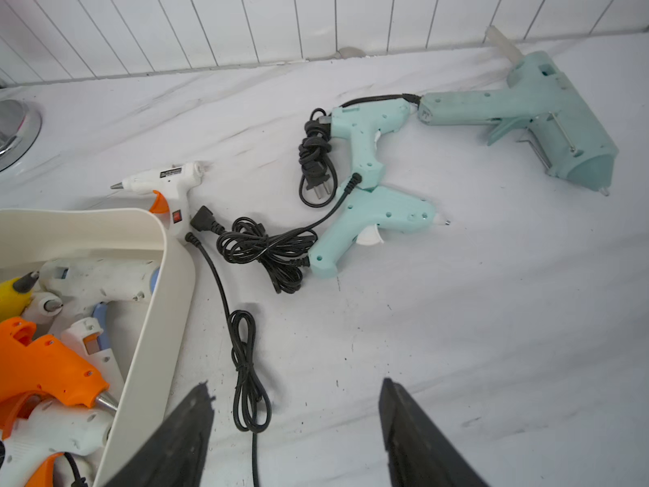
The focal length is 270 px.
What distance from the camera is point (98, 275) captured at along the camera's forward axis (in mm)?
256

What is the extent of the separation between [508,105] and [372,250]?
0.693 feet

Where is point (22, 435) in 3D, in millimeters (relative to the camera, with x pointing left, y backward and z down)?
(234, -188, 139)

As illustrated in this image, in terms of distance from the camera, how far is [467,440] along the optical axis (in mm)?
224

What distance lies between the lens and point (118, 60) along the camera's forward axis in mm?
465

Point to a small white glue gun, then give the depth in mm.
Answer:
(167, 181), 329 mm

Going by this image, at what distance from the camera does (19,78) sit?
1.616 ft

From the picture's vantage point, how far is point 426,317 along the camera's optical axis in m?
0.26

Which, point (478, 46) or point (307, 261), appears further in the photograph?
point (478, 46)

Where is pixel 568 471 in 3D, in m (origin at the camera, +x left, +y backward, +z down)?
(-0.174, -0.214, 0.153)

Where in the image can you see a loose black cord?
(242,349)

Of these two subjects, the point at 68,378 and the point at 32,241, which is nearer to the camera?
the point at 68,378

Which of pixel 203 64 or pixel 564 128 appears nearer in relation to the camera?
pixel 564 128

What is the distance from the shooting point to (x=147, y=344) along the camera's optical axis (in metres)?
0.20

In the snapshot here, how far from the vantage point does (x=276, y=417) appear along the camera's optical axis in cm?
23.6

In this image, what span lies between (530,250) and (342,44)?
0.37m

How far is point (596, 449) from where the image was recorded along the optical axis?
0.22m

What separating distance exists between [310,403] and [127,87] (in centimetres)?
55.5

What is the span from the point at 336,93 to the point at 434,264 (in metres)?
0.26
